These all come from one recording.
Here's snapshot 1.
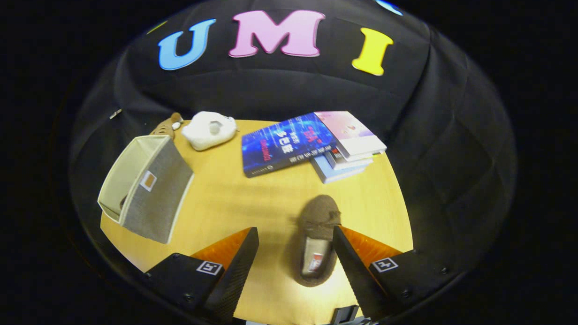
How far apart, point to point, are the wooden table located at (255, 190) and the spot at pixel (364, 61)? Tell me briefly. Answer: ~28.9in
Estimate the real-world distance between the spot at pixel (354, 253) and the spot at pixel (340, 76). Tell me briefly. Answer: Close to 28.0in.
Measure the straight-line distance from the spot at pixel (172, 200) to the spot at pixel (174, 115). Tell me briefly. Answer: Close to 21.3in.
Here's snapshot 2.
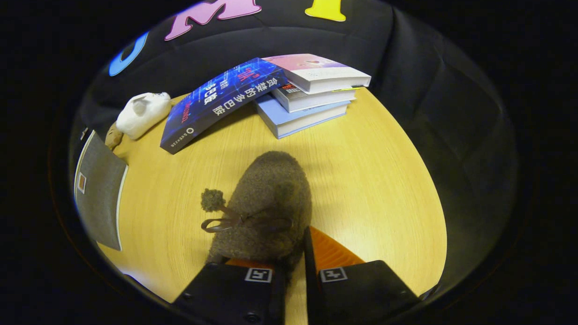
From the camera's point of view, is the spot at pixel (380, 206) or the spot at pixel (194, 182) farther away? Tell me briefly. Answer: The spot at pixel (194, 182) lies farther out.
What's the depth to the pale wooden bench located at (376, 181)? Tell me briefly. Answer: It's about 7.8in away.
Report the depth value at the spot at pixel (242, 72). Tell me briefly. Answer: Maybe 10.1in.
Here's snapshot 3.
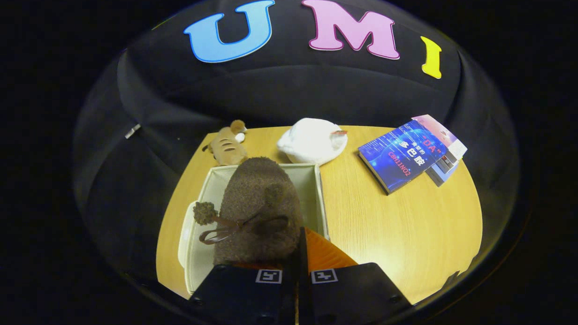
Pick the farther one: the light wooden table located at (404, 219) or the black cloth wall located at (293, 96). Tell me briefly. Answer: The black cloth wall sits farther back.
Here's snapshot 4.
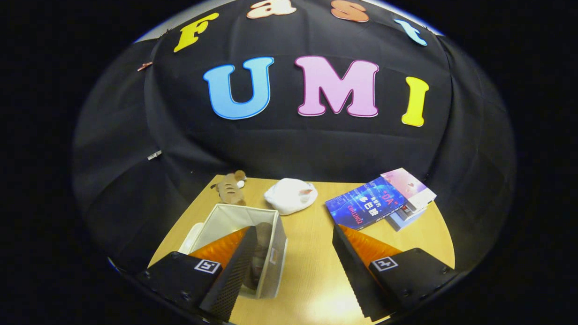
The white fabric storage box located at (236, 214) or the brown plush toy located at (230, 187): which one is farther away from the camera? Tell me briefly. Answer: The brown plush toy, by depth.
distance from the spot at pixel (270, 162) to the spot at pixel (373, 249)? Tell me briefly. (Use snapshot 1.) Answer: Somewhere around 13.7in.
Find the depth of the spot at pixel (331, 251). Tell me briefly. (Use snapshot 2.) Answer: 3.6in.
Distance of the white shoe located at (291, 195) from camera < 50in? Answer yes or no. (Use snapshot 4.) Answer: yes
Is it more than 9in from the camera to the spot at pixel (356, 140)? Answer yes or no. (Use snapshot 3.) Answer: yes
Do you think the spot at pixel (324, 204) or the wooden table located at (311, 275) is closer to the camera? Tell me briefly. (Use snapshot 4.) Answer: It's the wooden table located at (311, 275).
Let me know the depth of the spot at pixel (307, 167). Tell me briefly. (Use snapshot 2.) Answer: Close to 8.7in.
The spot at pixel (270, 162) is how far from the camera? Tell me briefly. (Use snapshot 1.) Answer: Roughly 15.9in from the viewpoint.
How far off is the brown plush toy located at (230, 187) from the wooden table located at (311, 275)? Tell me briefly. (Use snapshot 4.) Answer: I get 20.6in.
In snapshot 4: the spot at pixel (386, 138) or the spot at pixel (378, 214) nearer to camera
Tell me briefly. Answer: That's the spot at pixel (378, 214).
